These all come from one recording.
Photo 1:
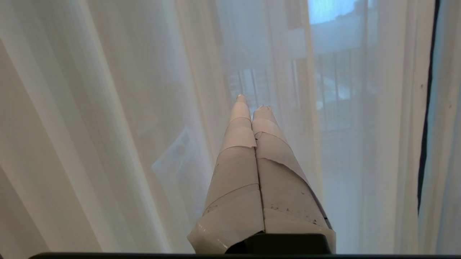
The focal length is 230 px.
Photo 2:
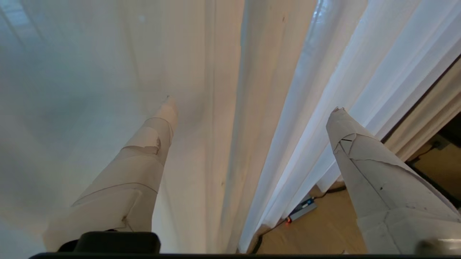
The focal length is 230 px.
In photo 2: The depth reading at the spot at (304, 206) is 145 centimeters.
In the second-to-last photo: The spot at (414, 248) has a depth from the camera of 54 centimeters.
